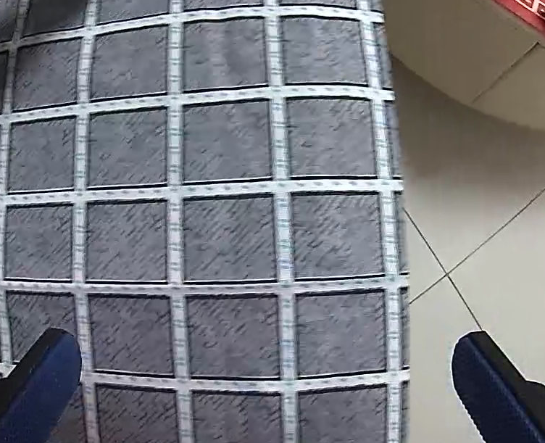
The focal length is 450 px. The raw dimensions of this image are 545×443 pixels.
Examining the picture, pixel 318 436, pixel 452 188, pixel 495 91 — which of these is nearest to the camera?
pixel 318 436

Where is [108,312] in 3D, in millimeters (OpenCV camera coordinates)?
(-68, 38, 174)

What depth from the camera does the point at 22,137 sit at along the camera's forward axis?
0.592 feet

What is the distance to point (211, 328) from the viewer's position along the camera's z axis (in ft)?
0.566

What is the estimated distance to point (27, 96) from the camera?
18.2 cm

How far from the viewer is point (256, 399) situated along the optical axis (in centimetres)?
17.0

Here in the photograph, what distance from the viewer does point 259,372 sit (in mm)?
171

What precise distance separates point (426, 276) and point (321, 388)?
590mm

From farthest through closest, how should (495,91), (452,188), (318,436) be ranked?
(452,188)
(495,91)
(318,436)

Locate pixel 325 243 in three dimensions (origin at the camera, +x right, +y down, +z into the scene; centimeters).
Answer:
(2.1, 0.9, 17.4)

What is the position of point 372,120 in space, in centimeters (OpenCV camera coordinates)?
(4.1, -4.2, 17.9)

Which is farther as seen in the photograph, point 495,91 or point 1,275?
point 495,91

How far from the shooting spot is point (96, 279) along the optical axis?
175 millimetres

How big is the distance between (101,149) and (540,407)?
17.9cm

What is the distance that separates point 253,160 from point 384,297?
0.249 ft

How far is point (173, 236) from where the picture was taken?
6.91 inches

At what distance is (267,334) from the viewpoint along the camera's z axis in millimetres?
172

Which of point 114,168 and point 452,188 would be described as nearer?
point 114,168

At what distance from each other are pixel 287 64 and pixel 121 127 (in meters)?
0.076

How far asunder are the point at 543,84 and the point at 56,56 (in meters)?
0.541

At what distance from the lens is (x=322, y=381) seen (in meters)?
0.170

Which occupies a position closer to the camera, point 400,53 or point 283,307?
point 283,307

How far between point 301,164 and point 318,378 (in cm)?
8.6
